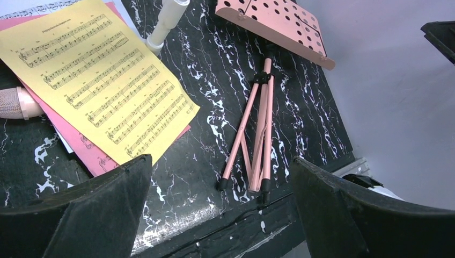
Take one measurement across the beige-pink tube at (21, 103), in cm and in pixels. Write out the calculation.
Actual span ≈ 4.6 cm
Edges: (21, 87), (21, 118)
Apparent span = 118 - 87 = 31 px
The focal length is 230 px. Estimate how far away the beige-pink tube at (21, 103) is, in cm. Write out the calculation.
Distance = focal length · actual span / apparent span = 230 · 4.6 / 31 = 34.1 cm
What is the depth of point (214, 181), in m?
0.507
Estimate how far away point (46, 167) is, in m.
0.362
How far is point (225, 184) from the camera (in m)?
0.501
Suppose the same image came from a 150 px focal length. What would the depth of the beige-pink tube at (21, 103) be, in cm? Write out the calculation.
Distance = focal length · actual span / apparent span = 150 · 4.6 / 31 = 22.3 cm
